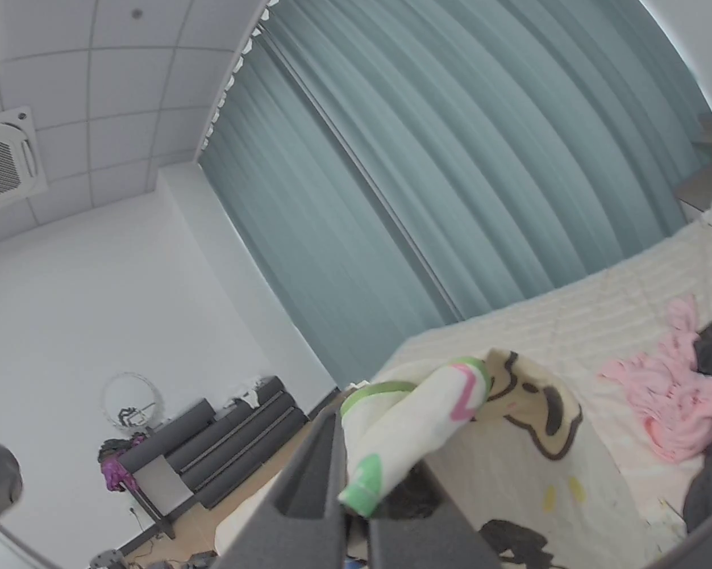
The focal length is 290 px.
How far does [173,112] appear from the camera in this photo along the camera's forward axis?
6.611 ft

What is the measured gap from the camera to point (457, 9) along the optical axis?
101.4 cm

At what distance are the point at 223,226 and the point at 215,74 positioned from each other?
1.464 m

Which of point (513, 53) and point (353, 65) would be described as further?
point (353, 65)

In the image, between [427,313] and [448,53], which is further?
[427,313]

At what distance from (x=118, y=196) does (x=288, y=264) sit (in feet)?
6.672

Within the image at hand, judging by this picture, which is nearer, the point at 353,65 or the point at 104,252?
the point at 353,65

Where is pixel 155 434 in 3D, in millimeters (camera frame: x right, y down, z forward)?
(-1513, 1188, 1863)

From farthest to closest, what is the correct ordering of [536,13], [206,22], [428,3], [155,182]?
[155,182], [206,22], [428,3], [536,13]

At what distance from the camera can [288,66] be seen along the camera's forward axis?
169.0 centimetres

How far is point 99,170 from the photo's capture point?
197.6 centimetres

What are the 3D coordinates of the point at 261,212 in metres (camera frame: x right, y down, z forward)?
(-0.854, -0.641, 2.509)

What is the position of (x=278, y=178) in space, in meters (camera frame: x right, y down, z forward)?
(-0.620, -0.841, 2.210)

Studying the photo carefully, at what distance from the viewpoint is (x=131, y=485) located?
5.196 ft

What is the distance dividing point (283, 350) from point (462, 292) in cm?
180.3

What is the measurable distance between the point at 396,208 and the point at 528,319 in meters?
0.977

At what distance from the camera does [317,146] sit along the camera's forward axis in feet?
6.088

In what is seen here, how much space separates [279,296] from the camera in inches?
112.59

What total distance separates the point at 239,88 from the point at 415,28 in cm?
162.0

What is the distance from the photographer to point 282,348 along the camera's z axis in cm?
277.4

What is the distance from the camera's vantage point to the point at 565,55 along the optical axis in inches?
34.60

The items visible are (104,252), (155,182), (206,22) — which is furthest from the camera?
(155,182)

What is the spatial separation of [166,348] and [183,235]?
3.704 ft
